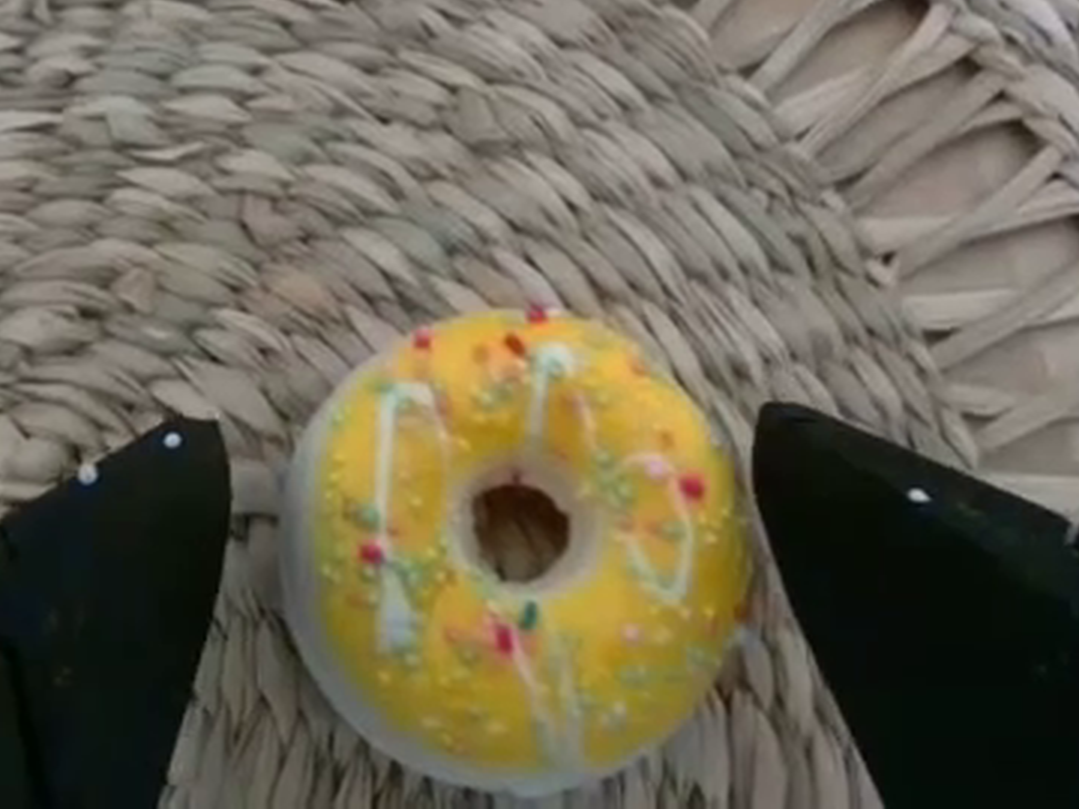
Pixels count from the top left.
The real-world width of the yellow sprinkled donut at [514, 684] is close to 4.5 cm.
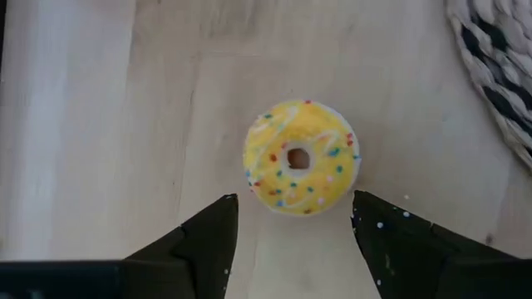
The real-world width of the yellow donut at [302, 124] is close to 4.7 cm.
